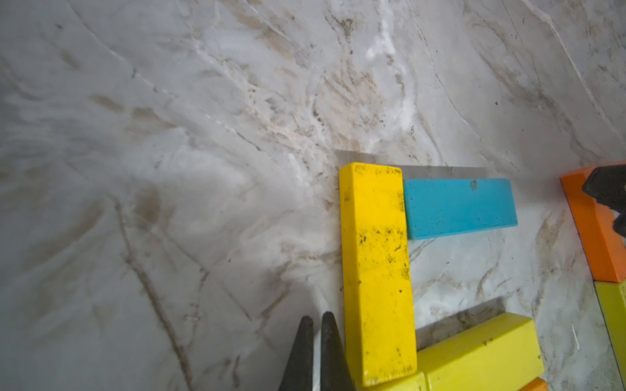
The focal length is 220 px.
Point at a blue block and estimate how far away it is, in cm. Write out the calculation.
Pixel: (451, 207)
Edges: (458, 179), (463, 232)
Apparent span = √((463 − 458)² + (232 − 179)²) = 53 px
True span ≈ 2.8 cm
Depth = focal length × true span / apparent span = 220 × 2.8 / 53 = 11.6 cm
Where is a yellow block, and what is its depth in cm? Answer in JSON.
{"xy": [381, 348], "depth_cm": 9.5}
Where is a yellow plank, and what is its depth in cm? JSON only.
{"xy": [490, 357], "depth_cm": 11.6}
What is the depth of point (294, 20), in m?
0.119
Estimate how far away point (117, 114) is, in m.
0.085
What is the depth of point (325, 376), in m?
0.065
